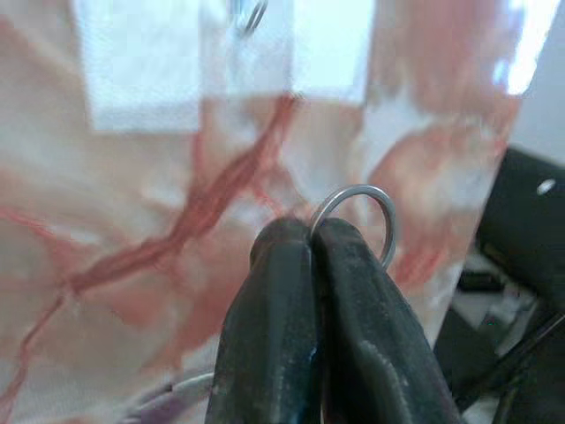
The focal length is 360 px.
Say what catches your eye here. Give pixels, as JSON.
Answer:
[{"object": "thin metal key ring", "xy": [375, 207]}]

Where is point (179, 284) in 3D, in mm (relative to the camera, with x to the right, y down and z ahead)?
(-44, 34, 152)

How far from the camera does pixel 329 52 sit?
5.37 inches

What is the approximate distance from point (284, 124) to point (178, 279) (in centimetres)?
7.8

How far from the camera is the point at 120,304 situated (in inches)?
5.66

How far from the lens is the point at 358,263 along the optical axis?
0.070 m

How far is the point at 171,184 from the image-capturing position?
13.2 cm

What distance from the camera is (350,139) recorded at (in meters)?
0.159

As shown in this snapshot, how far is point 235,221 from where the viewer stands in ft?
0.496

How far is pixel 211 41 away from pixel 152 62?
2.0 cm

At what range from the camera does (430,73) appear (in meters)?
0.163

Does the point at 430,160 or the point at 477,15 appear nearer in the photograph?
the point at 477,15

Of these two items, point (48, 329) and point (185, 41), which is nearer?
point (185, 41)

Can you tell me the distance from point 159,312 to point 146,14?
0.374 feet

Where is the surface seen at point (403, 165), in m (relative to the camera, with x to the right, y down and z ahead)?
(0.062, -0.021, 0.181)

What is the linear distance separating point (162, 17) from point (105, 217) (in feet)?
0.227

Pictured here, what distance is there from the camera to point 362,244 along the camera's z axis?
0.080 m
